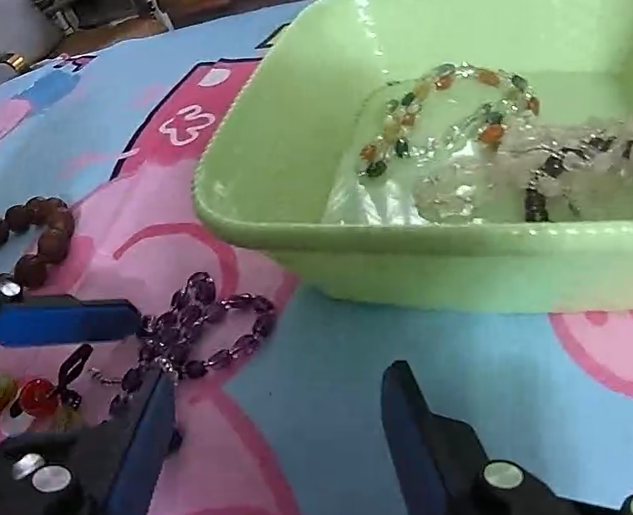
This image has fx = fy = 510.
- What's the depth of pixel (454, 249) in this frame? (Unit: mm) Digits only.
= 104
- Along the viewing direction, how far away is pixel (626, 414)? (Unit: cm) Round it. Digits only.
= 11
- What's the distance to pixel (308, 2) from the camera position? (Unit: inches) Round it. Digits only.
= 15
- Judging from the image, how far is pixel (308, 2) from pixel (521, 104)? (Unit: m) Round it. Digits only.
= 0.26
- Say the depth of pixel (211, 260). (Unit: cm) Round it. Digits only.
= 20
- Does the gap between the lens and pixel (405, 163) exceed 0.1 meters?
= Yes.
